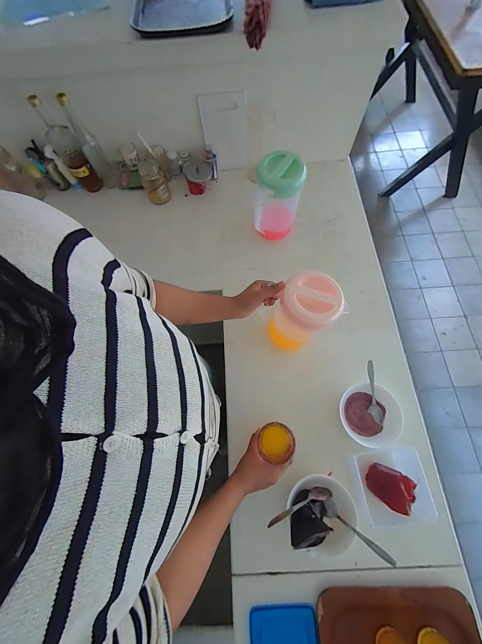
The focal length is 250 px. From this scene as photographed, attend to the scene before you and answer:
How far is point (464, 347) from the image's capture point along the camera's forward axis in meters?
1.405

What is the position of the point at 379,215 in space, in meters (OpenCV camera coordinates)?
(0.987, -0.755, 1.741)

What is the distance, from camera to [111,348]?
225 millimetres

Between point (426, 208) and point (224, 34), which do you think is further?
point (426, 208)

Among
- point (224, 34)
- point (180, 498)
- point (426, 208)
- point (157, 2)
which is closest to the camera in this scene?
point (180, 498)

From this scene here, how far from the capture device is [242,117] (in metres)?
0.738

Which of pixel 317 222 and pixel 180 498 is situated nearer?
pixel 180 498

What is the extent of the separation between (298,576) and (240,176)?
1162 millimetres

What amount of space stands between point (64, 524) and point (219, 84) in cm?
95.3

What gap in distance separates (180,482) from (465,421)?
5.378ft

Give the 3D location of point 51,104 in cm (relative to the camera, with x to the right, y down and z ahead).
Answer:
(-54.1, -62.1, 69.9)

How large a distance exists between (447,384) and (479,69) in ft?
4.837

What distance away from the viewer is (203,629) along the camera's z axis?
1.029 metres

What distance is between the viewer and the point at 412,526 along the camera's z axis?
1.890ft

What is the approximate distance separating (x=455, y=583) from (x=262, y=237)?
951 mm

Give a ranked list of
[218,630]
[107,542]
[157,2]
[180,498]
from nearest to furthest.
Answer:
[107,542]
[180,498]
[157,2]
[218,630]

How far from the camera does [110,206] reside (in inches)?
35.51

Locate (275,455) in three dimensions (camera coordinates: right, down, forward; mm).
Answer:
(74, 284, 522)

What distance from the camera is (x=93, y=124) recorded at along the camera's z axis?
0.755m

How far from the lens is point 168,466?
0.236 meters

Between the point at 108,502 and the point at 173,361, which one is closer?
the point at 108,502

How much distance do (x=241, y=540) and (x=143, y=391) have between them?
0.568 m

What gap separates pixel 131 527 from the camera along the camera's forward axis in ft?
0.648
